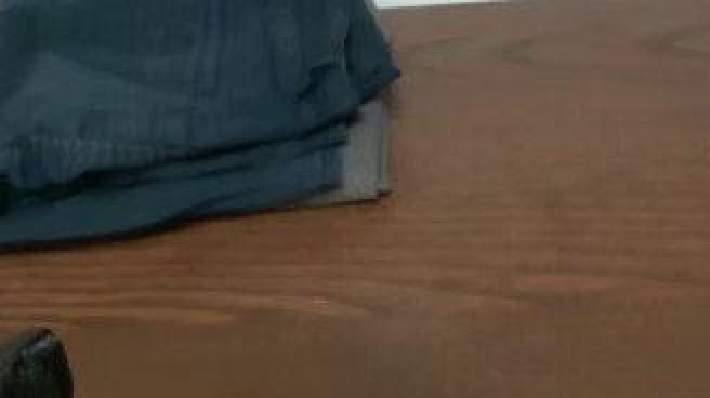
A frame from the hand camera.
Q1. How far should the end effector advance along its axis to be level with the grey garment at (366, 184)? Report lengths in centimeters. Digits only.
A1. 25.7

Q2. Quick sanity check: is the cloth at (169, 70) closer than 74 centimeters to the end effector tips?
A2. Yes.

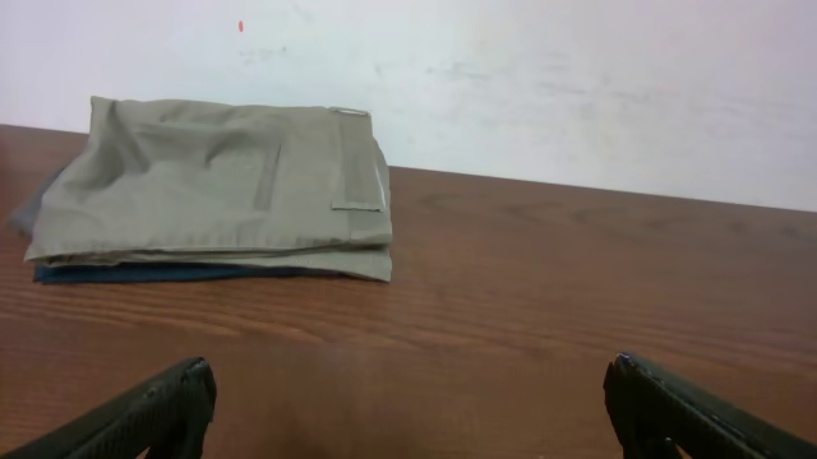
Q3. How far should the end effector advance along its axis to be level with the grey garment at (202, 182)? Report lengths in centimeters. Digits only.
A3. 27.4

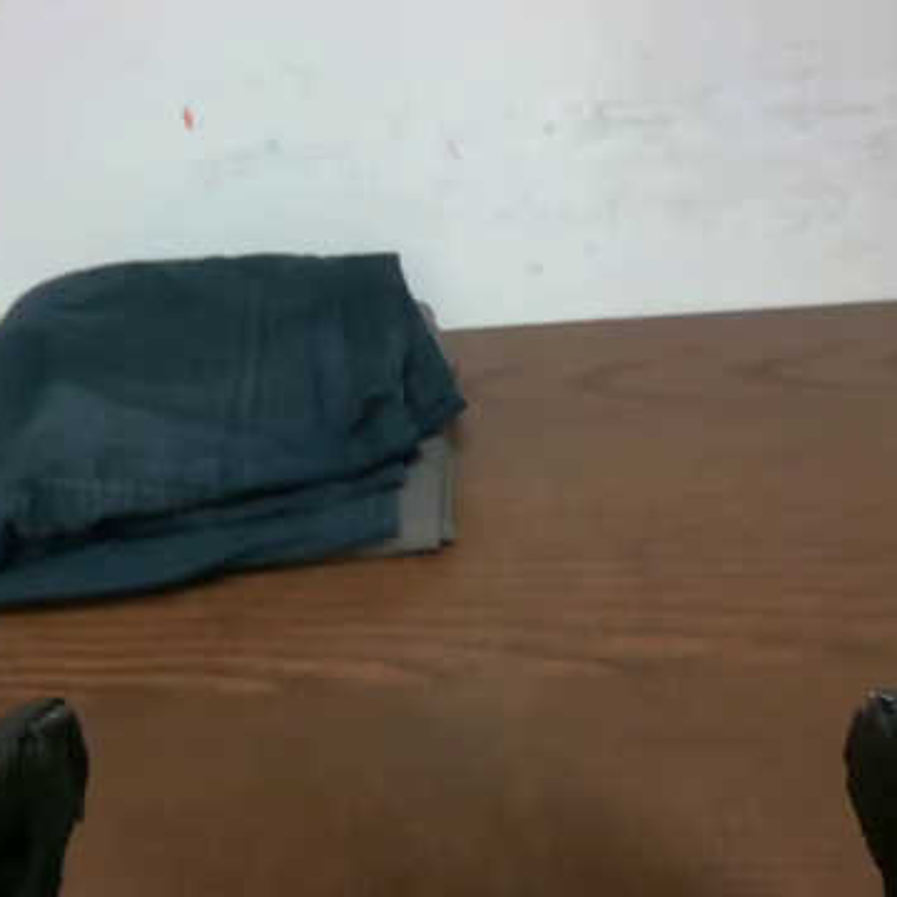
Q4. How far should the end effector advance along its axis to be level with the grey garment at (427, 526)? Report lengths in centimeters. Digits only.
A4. 26.0

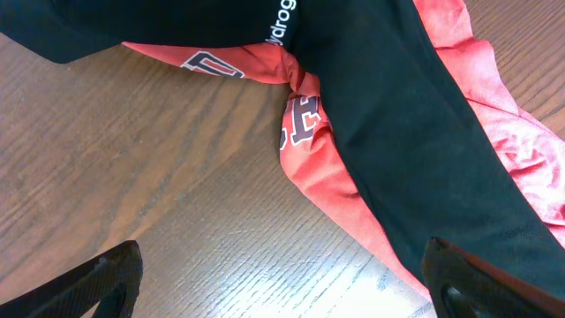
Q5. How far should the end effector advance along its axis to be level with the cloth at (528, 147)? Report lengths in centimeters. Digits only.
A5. 16.1

